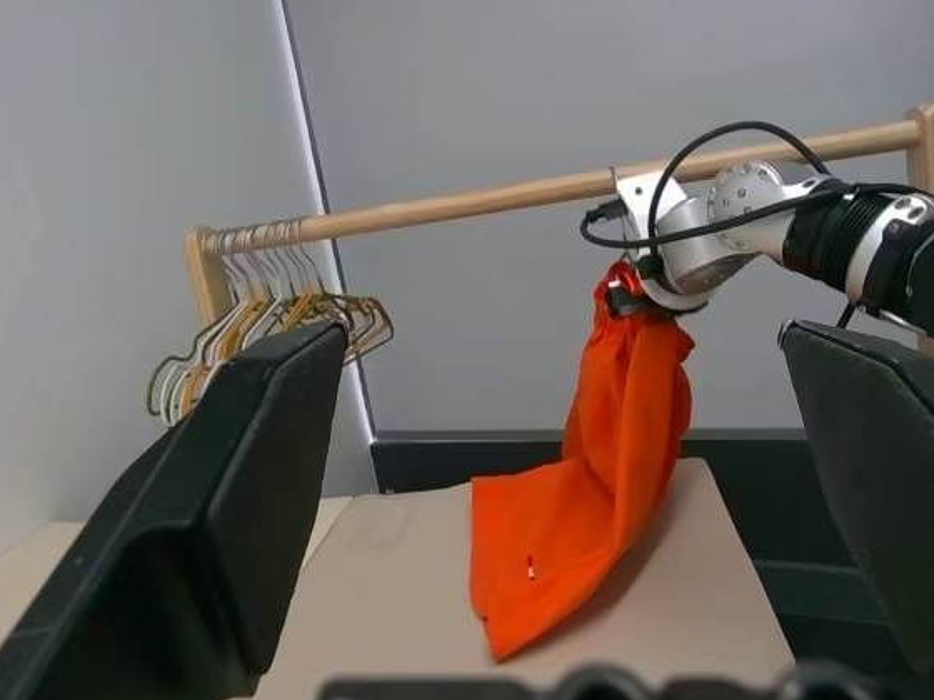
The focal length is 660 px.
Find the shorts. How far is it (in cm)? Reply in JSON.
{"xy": [594, 492], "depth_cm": 64.8}
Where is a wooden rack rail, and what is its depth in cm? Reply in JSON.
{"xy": [469, 209], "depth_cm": 70.2}
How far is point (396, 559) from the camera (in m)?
0.631
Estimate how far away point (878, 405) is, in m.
0.080
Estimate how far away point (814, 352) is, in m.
0.097
